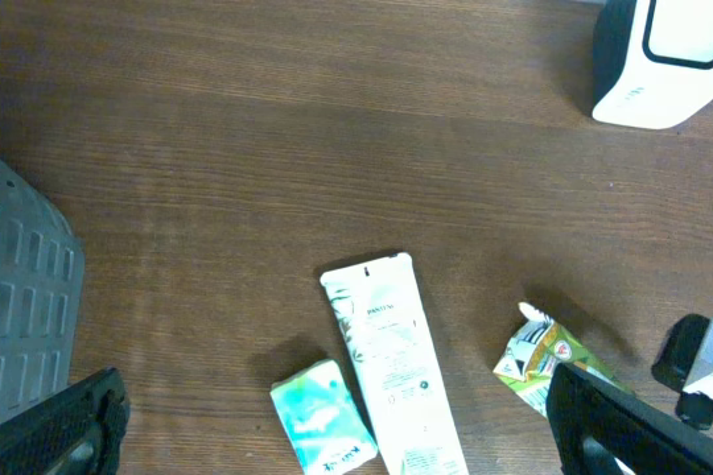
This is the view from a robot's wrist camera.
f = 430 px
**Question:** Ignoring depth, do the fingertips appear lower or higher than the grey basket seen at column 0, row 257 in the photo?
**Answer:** lower

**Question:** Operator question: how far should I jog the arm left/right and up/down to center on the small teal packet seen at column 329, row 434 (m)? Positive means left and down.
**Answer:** +0.008, +0.185

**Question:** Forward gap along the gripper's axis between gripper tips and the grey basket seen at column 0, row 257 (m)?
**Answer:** 0.116

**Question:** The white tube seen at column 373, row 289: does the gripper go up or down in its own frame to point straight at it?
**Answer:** down

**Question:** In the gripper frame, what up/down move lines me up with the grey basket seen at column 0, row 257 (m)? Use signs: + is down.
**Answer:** +0.031

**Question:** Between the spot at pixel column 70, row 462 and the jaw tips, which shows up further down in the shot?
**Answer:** the spot at pixel column 70, row 462

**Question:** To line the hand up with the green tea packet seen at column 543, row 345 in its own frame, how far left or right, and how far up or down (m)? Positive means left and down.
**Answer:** -0.158, +0.150

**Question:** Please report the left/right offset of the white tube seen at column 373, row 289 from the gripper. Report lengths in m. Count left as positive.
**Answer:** -0.024

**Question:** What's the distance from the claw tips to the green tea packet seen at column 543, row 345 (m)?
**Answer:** 0.291

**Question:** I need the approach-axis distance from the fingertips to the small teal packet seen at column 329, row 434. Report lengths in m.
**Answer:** 0.139

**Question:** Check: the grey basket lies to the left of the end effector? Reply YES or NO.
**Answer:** YES

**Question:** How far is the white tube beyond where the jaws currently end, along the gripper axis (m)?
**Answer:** 0.212

